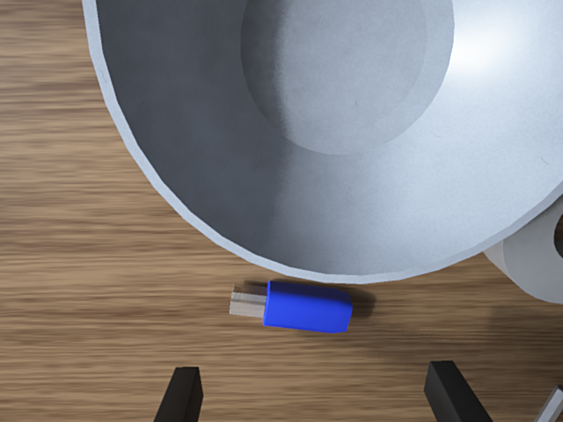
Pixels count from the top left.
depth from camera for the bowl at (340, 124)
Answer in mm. approximately 124 millimetres
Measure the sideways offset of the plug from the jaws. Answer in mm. left: 6 millimetres
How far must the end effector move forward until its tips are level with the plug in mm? approximately 28 millimetres
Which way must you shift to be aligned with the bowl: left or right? right
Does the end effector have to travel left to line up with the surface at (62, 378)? yes
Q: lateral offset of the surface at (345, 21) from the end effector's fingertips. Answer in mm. right: 10 millimetres
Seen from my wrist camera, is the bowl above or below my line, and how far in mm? up: 82 millimetres
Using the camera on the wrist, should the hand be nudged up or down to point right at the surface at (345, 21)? up
